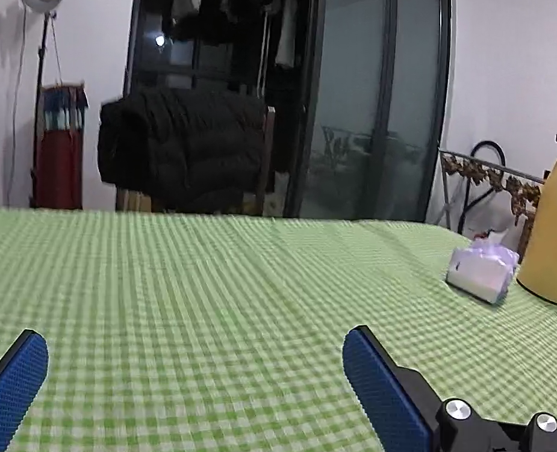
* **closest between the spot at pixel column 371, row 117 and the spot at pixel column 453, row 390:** the spot at pixel column 453, row 390
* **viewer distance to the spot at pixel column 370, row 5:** 83.9 inches
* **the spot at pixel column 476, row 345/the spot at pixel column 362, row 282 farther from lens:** the spot at pixel column 362, row 282
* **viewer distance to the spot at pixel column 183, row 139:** 39.2 inches
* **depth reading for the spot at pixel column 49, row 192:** 53.8 inches
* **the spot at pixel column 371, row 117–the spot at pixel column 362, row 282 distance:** 83.8 inches
